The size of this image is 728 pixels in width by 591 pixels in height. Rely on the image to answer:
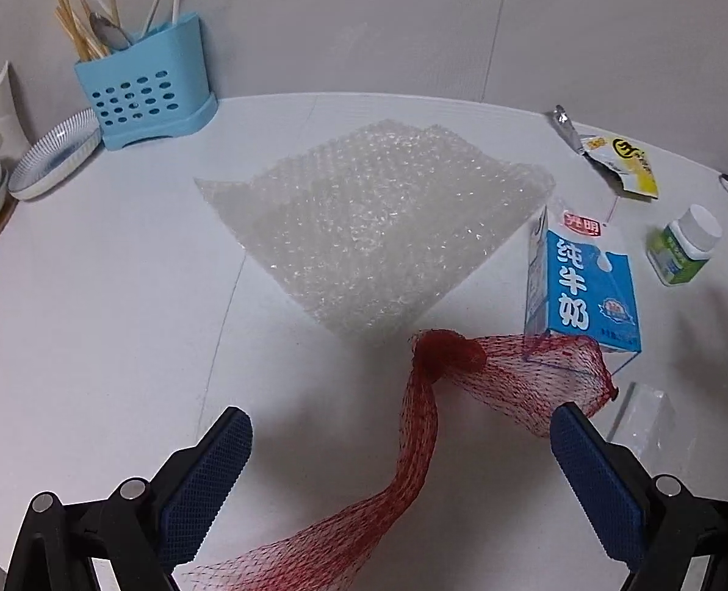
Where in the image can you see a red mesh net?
[403,476]

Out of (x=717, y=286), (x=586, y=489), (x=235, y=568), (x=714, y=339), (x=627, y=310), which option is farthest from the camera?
(x=717, y=286)

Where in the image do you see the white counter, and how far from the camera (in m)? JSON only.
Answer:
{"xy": [99, 336], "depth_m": 0.232}

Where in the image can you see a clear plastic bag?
[641,421]

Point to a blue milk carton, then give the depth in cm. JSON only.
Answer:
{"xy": [583, 293], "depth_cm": 19.3}

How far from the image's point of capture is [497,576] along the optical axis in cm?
14.5

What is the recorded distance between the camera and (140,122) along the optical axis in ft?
1.15

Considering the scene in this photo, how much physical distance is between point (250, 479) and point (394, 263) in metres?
0.17

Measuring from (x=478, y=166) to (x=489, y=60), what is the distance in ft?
0.50

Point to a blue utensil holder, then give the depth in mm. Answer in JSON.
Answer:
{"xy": [144, 86], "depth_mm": 312}

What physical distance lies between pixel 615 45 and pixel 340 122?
1.075 feet

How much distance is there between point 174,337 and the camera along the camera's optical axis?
230 millimetres

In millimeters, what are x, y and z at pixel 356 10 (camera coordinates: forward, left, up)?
(311, 17, 300)

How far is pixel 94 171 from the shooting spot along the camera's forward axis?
0.36 m

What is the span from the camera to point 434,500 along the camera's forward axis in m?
0.17

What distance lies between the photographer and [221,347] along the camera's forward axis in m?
0.23

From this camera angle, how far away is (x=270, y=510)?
17.1 cm

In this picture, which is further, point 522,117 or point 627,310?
point 522,117

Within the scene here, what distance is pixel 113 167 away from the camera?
354mm

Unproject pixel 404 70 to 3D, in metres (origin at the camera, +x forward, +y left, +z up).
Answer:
(0.370, -0.040, 0.256)

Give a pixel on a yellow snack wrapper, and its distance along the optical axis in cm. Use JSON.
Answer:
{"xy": [617, 159], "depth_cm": 31.9}

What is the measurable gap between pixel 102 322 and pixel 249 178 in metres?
0.18

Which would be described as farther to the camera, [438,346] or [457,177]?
[457,177]
